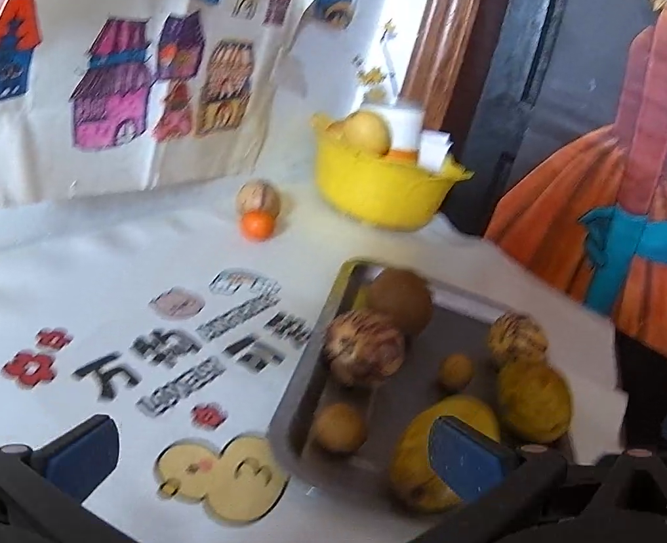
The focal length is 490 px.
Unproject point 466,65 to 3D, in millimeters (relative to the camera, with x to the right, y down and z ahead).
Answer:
(250, -374, 809)

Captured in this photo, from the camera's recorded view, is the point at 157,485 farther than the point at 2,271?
No

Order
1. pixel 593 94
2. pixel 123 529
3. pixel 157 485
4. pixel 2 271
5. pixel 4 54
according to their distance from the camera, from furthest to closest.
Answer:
1. pixel 593 94
2. pixel 2 271
3. pixel 4 54
4. pixel 157 485
5. pixel 123 529

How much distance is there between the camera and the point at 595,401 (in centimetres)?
40.5

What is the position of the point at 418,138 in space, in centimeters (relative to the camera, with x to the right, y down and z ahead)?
(11.0, -16.9, 60.0)

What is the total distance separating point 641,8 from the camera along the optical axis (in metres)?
0.681

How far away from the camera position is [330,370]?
12.99 inches

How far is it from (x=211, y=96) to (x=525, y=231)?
685 millimetres

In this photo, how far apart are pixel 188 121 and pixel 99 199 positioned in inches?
4.53

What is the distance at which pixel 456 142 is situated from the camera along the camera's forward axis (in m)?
0.898

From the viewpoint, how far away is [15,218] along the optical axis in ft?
1.058

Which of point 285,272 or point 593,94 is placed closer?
point 285,272

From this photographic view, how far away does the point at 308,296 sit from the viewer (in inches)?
16.41

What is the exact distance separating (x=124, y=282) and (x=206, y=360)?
0.341 ft

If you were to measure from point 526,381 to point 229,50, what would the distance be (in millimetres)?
404

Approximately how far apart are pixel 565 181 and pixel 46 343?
887mm

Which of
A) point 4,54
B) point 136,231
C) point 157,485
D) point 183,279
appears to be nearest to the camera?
point 157,485

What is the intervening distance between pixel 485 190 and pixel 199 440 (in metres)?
0.817

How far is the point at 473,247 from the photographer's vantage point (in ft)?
2.228

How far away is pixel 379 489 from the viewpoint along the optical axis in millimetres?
246

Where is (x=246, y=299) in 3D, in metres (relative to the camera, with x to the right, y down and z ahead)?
(-0.069, 0.022, 0.382)

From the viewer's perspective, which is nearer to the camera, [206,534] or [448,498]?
[206,534]

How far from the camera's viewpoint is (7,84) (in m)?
0.267
